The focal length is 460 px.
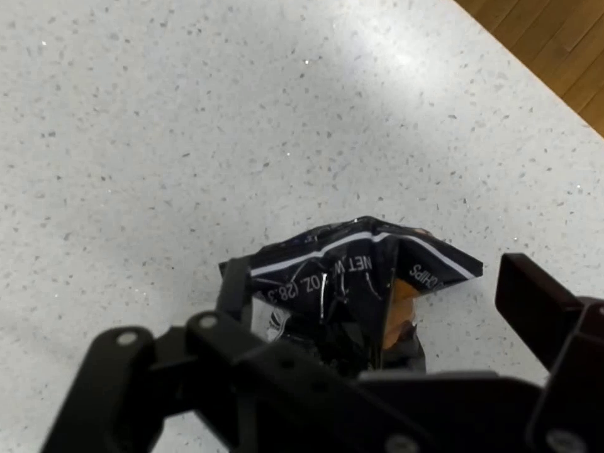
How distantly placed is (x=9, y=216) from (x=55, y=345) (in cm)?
7.5

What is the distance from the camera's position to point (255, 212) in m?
0.238

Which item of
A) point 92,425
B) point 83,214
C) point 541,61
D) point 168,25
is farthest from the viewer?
point 541,61

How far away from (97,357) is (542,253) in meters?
0.236

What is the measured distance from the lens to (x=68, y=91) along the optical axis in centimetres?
21.4

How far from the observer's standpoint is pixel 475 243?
0.252 metres

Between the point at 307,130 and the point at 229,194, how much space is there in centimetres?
5.1

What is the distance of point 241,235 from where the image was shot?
24.0 cm

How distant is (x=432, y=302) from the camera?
0.260 metres

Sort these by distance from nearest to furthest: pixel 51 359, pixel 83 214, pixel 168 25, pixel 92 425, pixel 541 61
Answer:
1. pixel 92 425
2. pixel 168 25
3. pixel 83 214
4. pixel 51 359
5. pixel 541 61

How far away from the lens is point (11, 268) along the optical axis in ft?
0.772

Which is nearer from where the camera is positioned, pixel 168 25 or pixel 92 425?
pixel 92 425

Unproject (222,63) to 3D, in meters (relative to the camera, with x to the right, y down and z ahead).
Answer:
(-0.038, -0.077, 0.216)

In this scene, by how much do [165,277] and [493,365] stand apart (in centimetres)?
19.6

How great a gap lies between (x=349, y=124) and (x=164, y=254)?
0.383ft

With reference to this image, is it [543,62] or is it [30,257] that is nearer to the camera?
[30,257]

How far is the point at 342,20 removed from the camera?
21.5cm

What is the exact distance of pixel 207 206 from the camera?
235mm

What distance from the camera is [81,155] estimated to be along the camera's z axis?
0.730 feet

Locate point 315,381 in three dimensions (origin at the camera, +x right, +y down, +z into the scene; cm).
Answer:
(0.2, 2.9, 8.6)

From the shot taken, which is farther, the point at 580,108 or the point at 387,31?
the point at 580,108

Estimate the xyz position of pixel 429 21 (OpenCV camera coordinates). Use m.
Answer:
(0.060, -0.097, 0.219)

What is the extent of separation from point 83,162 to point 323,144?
0.391 feet
